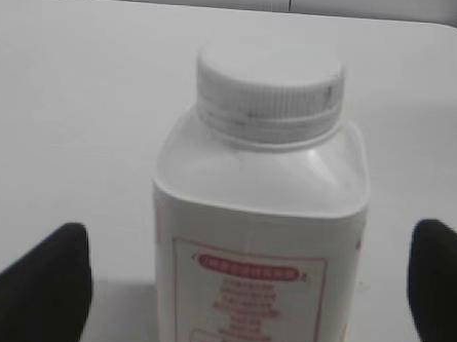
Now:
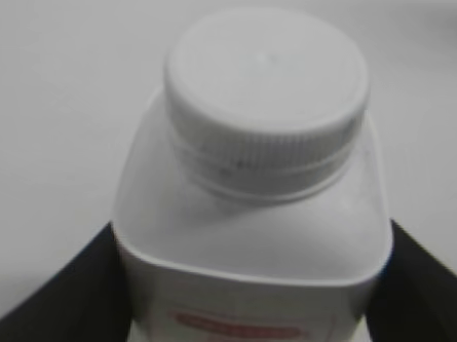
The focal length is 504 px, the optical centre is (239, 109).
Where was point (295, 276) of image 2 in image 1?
moved
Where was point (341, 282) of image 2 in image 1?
moved
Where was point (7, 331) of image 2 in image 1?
on the gripper
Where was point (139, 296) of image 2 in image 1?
on the gripper
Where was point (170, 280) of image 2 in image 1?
moved
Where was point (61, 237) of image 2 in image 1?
out of view
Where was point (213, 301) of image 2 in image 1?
moved
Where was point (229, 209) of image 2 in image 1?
moved
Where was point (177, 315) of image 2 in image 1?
moved
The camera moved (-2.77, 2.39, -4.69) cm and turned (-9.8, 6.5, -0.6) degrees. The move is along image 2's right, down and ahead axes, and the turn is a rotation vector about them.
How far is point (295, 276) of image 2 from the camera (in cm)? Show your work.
Same point in image 1: it moved, so can't triangulate
Depth by eye ≈ 9.1 cm
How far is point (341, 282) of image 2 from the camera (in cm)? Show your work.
Same point in image 1: it moved, so can't triangulate
Depth by eye ≈ 9.3 cm
